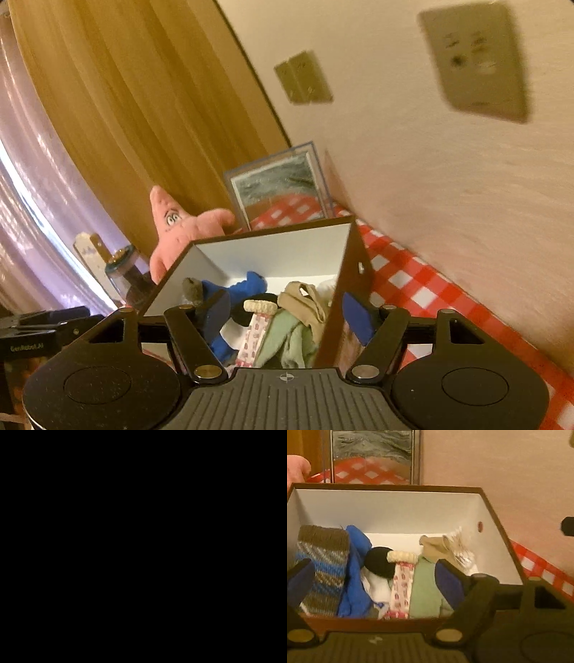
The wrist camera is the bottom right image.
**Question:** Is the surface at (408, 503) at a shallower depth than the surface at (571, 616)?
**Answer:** No

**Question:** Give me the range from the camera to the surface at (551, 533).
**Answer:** It's 0.492m away.

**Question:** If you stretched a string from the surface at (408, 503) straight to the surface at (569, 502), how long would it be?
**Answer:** Just about 0.314m.

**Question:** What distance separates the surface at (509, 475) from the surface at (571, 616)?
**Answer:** Just about 0.461m.

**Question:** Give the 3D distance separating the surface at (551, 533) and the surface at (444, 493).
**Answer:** 0.250m or so.

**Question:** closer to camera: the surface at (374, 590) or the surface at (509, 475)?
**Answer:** That would be the surface at (374, 590).

